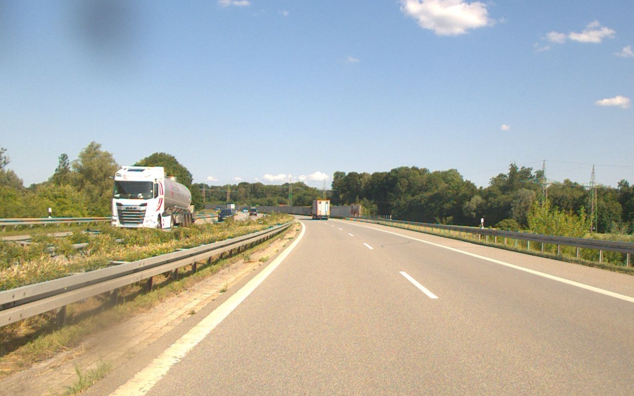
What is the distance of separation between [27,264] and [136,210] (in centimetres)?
3447

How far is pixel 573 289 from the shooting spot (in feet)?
45.3

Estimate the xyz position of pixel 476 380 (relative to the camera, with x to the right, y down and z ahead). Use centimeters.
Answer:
(146, 160, 627)

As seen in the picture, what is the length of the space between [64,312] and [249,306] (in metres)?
3.49

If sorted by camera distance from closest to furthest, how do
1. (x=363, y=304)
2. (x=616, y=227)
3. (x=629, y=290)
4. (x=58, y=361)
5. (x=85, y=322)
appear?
(x=58, y=361) < (x=85, y=322) < (x=363, y=304) < (x=629, y=290) < (x=616, y=227)

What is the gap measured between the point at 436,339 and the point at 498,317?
2.05 m

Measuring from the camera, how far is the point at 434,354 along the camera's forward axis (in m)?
7.43

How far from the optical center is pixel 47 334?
7.85m

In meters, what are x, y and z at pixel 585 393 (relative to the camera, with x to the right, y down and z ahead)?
(2.28, 1.59, 5.77)

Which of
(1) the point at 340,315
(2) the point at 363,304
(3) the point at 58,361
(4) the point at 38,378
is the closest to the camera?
(4) the point at 38,378

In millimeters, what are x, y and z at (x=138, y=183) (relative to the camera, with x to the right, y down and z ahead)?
(-10929, -850, 43291)

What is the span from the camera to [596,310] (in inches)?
425

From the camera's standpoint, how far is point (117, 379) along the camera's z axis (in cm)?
647

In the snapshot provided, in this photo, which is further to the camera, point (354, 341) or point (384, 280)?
point (384, 280)

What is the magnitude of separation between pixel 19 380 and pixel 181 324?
3180 millimetres

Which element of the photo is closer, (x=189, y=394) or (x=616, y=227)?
(x=189, y=394)

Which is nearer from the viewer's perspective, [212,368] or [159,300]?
[212,368]

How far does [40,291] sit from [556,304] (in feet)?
27.0

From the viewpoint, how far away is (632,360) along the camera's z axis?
7.10 meters

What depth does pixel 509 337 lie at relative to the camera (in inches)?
335

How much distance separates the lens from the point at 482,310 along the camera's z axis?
1079 centimetres

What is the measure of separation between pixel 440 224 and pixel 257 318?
4361 cm

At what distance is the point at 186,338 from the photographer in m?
8.44
